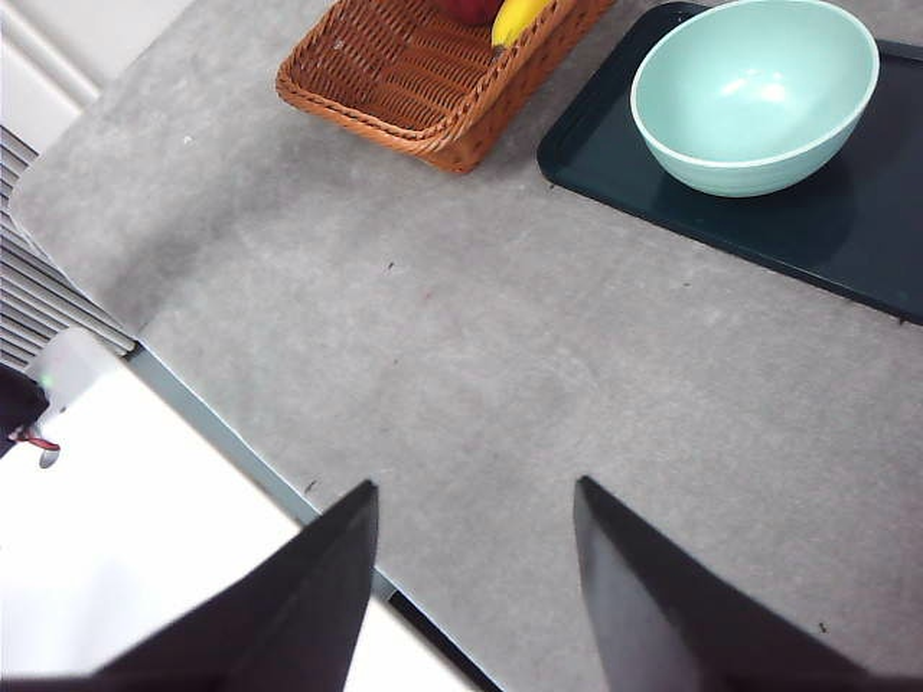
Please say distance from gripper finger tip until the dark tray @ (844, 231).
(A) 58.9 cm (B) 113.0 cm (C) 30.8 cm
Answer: (C)
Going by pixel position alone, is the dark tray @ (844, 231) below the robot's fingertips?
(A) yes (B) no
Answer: (B)
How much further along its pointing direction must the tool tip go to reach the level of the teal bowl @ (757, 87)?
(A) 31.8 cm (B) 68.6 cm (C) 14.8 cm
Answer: (A)
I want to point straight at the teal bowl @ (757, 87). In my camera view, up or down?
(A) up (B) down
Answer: (A)
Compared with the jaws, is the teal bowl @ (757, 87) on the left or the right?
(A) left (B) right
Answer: (B)
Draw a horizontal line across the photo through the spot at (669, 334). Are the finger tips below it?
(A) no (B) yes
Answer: (B)
